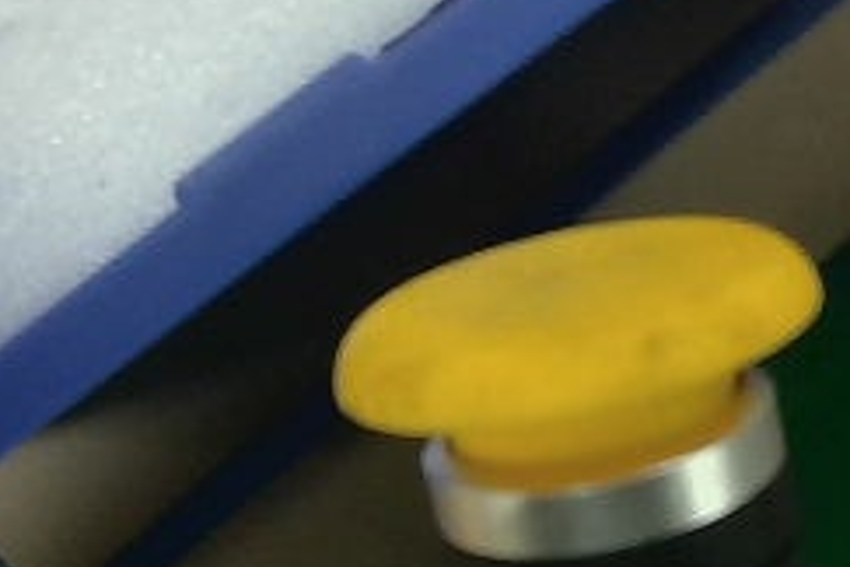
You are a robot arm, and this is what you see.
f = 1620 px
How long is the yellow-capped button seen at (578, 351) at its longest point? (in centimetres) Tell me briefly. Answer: About 4.4 cm, I think.
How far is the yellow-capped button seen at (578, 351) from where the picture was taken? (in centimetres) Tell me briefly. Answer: About 13.5 cm.
